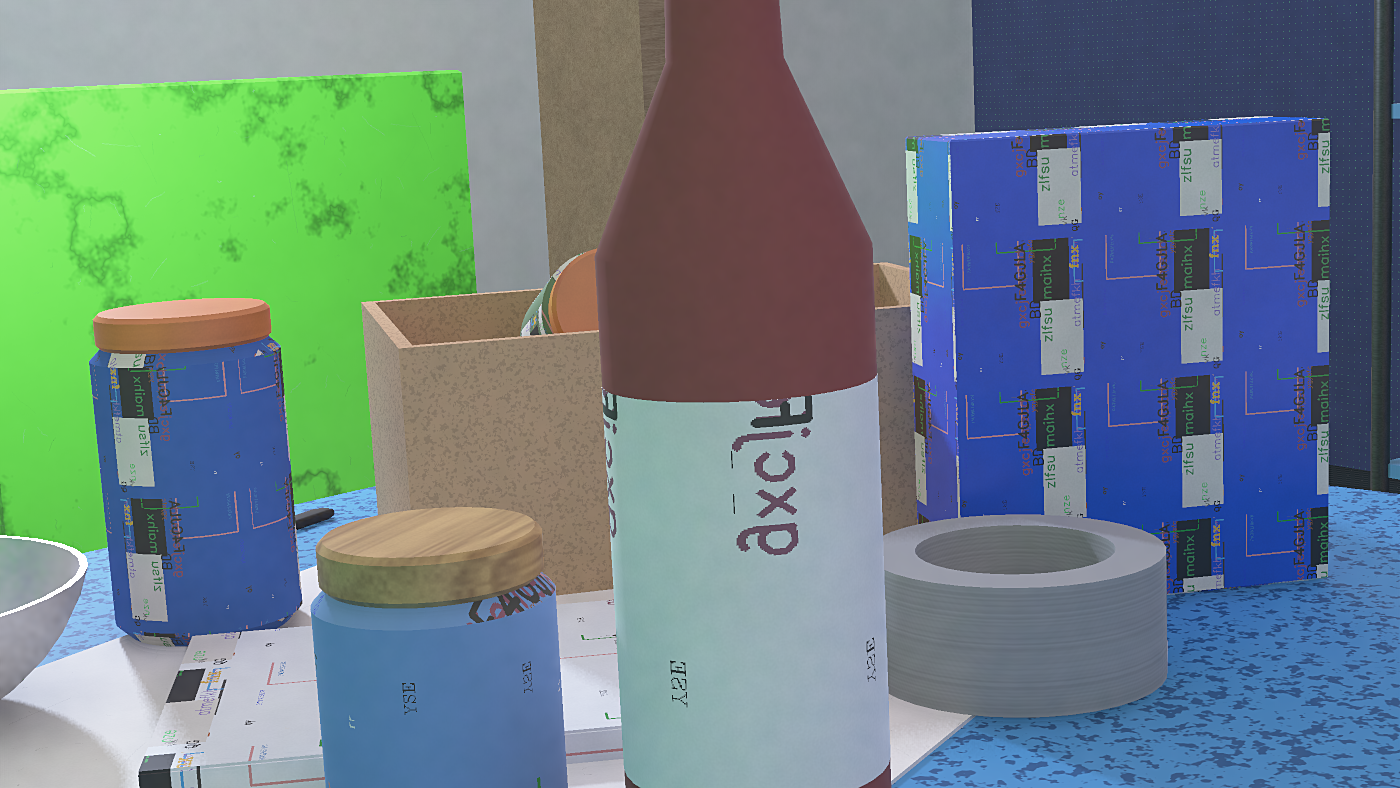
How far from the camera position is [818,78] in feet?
17.275

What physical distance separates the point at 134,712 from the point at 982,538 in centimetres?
34.0

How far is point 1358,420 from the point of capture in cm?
468.5

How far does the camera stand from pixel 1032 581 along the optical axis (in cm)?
69.8

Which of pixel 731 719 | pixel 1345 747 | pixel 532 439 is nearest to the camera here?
pixel 731 719

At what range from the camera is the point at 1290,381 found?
33.05 inches

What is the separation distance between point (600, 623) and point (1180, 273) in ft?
0.935

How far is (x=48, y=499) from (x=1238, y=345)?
1.556 meters

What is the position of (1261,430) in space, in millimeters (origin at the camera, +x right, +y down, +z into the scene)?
(243, 16, 840)

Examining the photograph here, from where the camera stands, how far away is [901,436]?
92.4cm

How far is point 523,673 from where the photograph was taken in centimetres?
56.8

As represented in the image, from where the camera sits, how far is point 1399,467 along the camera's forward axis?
1736 millimetres

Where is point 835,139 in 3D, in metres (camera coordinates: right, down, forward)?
(0.371, -0.696, 5.322)

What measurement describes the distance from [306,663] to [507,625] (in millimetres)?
231

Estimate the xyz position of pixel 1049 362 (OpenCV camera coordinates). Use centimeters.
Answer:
(14.7, -1.3, 81.7)

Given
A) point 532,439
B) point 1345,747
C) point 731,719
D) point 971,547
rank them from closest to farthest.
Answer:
point 731,719, point 1345,747, point 971,547, point 532,439

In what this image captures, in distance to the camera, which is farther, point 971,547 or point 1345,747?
point 971,547

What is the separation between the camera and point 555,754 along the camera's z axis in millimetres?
584

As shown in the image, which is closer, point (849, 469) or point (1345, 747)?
point (849, 469)

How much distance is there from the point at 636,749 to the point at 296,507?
0.619m

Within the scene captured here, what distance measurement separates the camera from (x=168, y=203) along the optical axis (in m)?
2.151

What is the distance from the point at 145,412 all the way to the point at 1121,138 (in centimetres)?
42.4
